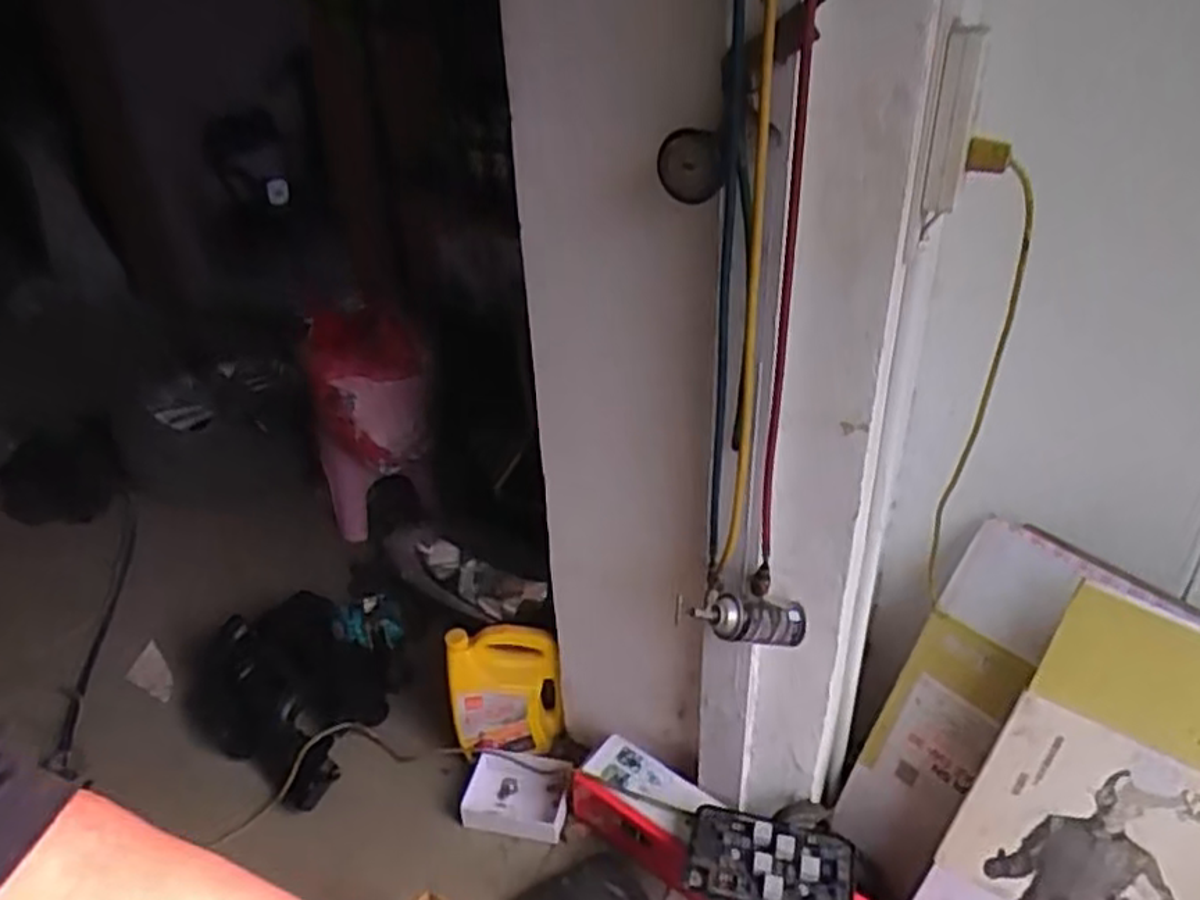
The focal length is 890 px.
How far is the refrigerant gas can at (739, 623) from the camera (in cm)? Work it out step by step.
Edges: (685, 610), (806, 629)
Actual size ≈ 16.5 cm
Size in pixels = √((806 - 685)² + (629 - 610)²) = 122 px
Distance = focal length · actual size / size in pixels = 890 · 16.5 / 122 = 120.4 cm
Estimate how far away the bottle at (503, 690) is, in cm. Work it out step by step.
Edges: (503, 624), (503, 750)
Actual size ≈ 23.5 cm
Size in pixels = 750 - 624 = 126 px
Distance = focal length · actual size / size in pixels = 890 · 23.5 / 126 = 166.0 cm
